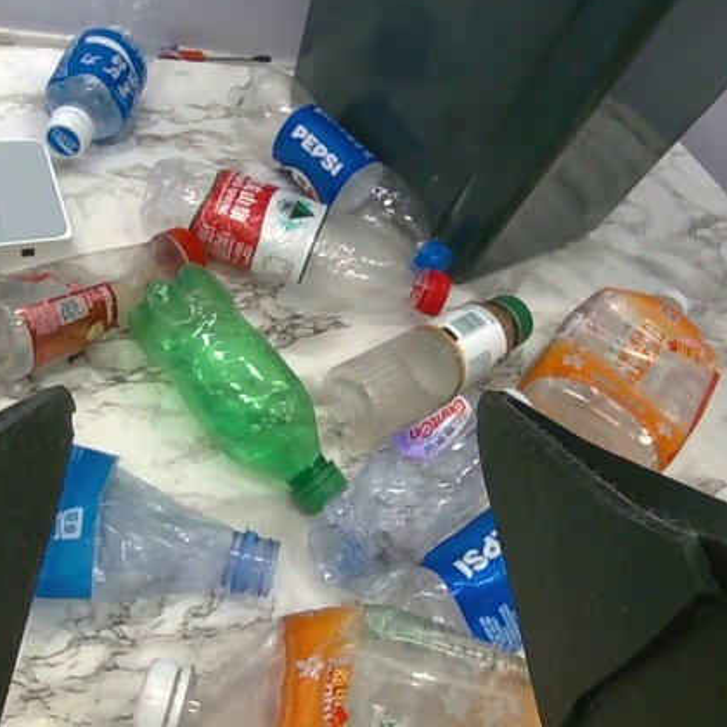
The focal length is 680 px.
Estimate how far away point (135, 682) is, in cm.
31.7
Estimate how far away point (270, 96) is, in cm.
57.6
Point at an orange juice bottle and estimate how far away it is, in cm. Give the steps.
Pixel: (629, 371)
Endpoints: (562, 322), (703, 411)
Span in pixels = sqrt((703 - 562)**2 + (411 - 322)**2) = 167 px
Actual span ~ 10.6 cm
Depth = focal length * actual span / span in pixels = 680 * 10.6 / 167 = 43.2 cm
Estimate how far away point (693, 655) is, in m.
0.068
